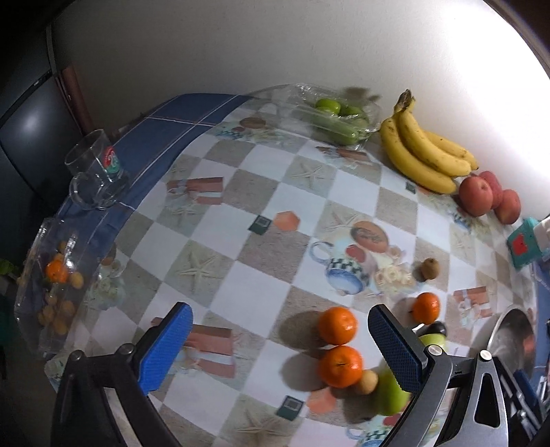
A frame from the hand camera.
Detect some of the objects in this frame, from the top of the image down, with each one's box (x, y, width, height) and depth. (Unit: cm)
1. clear plastic container: [257, 84, 124, 66]; 31.7 cm
2. yellow banana bunch: [380, 90, 98, 104]; 25.3 cm
3. green lime: [315, 98, 26, 17]; 34.3 cm
4. green lime: [339, 105, 25, 11]; 34.0 cm
5. green lime: [328, 121, 31, 25]; 30.2 cm
6. small brown fruit: [420, 258, 20, 22]; 20.3 cm
7. green lime: [374, 368, 36, 48]; 13.1 cm
8. small brown fruit: [354, 369, 24, 26]; 14.9 cm

